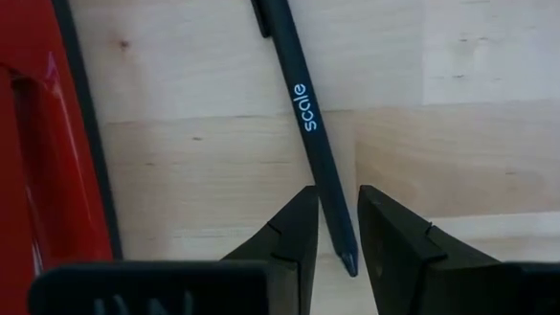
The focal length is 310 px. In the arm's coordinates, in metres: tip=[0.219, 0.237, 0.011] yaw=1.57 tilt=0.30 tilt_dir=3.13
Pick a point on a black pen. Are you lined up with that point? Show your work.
Black pen: pixel (304, 101)
Where the gripper would land: (334, 195)
Offset right in the picture ≈ -0.011 m
Offset up in the picture ≈ 0.038 m
Picture right, in the arm's axes = (cos(yaw), sin(yaw)) = (cos(1.57), sin(1.57)) = (0.001, 1.000)
Picture up, in the arm's axes = (-sin(yaw), cos(yaw)) = (-1.000, 0.001)
Move = offset right * picture right + offset up * picture up = -0.011 * (0.001, 1.000) + 0.038 * (-1.000, 0.001) = (-0.038, -0.011) m
New position = tip + move = (0.219, 0.237) + (-0.038, -0.011) = (0.181, 0.226) m
Distance to move = sqrt((-0.038)^2 + (-0.011)^2) = 0.040 m
Lined up (within 0.02 m)? 0.040 >= 0.02, so no
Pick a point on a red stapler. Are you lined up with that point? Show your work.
Red stapler: pixel (58, 219)
Where the gripper would land: (334, 195)
Offset right in the picture ≈ -0.103 m
Offset up in the picture ≈ -0.006 m
Picture right, in the arm's axes = (cos(yaw), sin(yaw)) = (cos(1.57), sin(1.57)) = (0.001, 1.000)
Picture up, in the arm's axes = (-sin(yaw), cos(yaw)) = (-1.000, 0.001)
Move = offset right * picture right + offset up * picture up = -0.103 * (0.001, 1.000) + (-0.006) * (-1.000, 0.001) = (0.006, -0.103) m
New position = tip + move = (0.219, 0.237) + (0.006, -0.103) = (0.225, 0.134) m
Distance to move = sqrt(0.006^2 + (-0.103)^2) = 0.103 m
Lined up (within 0.02 m)? 0.103 >= 0.02, so no
